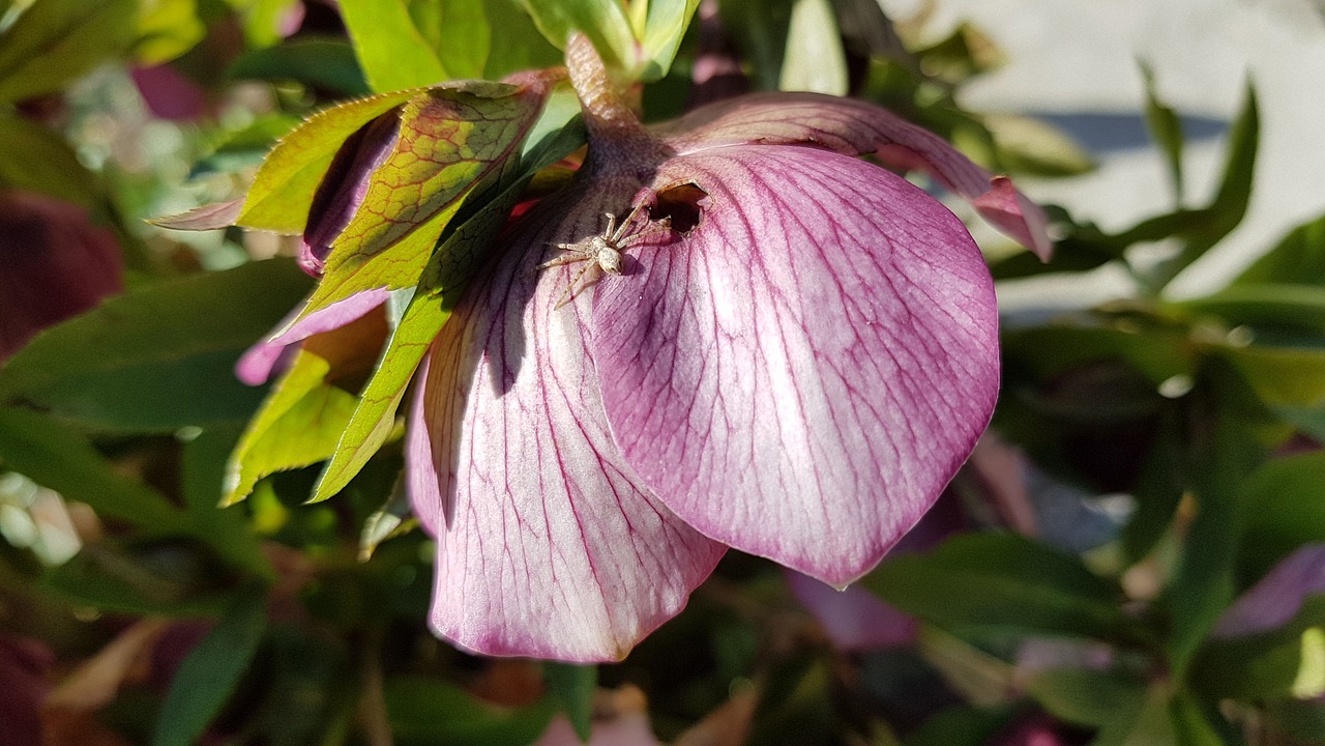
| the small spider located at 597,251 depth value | 12cm |
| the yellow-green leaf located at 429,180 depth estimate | 12cm |
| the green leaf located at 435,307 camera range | 13cm |
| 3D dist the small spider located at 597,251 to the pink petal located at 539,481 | 2cm |
